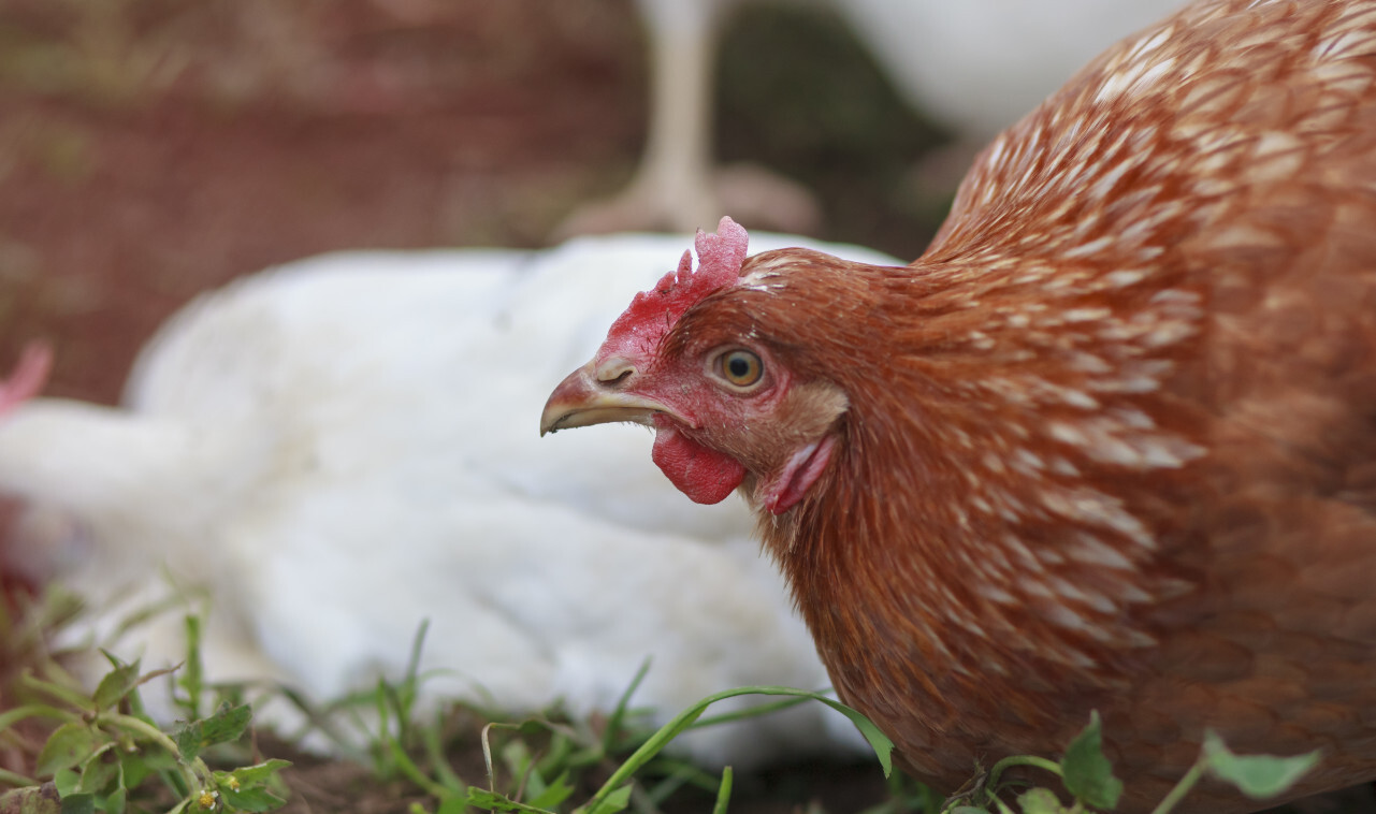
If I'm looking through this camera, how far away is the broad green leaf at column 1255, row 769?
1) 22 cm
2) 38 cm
2
